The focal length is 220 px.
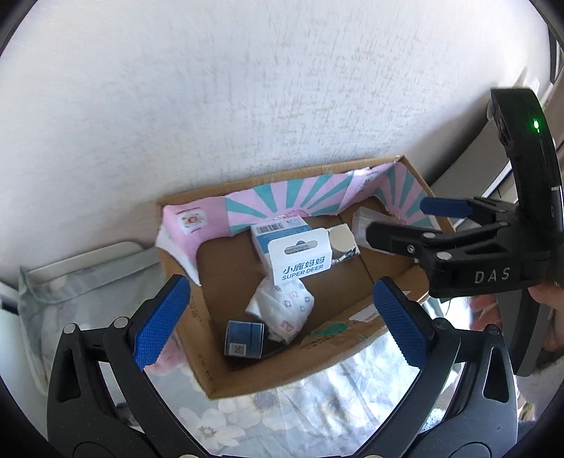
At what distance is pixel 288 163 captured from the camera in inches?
8.66

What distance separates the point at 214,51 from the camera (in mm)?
96

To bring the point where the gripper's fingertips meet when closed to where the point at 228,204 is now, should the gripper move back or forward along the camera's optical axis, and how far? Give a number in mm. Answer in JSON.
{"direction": "forward", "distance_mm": 83}

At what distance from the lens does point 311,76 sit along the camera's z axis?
13.7cm

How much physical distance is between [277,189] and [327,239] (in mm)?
70

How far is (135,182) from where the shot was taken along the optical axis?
161 millimetres

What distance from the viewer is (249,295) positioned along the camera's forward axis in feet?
0.793

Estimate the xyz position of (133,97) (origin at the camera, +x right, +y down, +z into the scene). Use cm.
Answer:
(-9.6, -8.5, 9.8)

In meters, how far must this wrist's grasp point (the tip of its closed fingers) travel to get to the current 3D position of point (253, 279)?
0.127

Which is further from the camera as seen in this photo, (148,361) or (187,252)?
(187,252)

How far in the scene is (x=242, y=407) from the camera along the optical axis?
182 millimetres

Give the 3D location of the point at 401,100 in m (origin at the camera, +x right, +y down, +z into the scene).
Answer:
(0.134, -0.142, 0.184)

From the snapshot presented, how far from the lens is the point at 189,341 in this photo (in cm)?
14.0

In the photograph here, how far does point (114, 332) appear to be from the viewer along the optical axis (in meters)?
0.056

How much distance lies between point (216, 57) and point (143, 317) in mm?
146

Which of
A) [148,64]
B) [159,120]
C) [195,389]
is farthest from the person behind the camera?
[195,389]

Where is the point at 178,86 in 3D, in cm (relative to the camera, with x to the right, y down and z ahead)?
(-6.7, -9.2, 10.9)

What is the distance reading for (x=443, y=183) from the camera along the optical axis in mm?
347

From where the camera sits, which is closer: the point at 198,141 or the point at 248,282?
the point at 198,141

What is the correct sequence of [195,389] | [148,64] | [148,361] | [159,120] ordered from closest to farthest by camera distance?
[148,361], [148,64], [159,120], [195,389]

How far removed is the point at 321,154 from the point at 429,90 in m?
0.168

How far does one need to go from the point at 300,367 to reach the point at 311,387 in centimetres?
10.6

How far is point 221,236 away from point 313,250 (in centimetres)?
11.7

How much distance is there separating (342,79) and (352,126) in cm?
6.4

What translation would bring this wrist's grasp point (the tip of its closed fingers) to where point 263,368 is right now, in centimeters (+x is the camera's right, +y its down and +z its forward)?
(-1.5, 9.1, 3.3)

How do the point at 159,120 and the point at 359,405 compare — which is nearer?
the point at 159,120

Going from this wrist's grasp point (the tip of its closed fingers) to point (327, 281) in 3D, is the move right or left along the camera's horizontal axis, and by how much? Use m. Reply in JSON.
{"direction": "right", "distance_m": 0.057}
